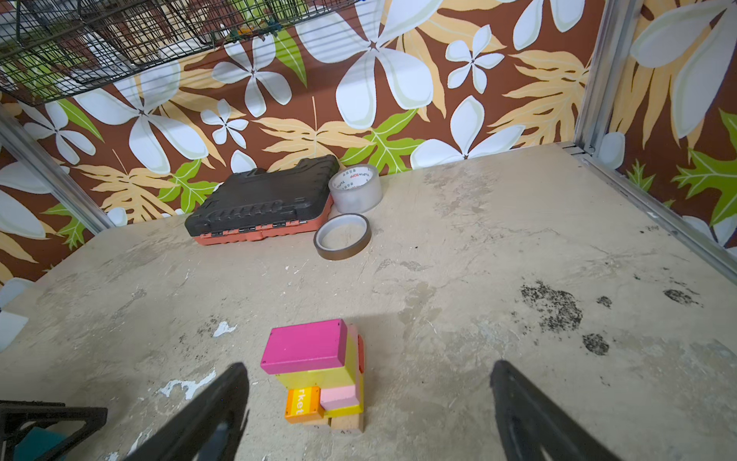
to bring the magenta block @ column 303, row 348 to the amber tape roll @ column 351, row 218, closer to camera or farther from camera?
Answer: farther
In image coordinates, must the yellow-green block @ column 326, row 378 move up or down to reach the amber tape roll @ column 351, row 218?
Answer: up
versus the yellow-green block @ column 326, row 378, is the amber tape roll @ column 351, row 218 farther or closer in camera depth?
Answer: farther
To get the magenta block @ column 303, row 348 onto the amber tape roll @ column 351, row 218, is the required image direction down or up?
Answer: up
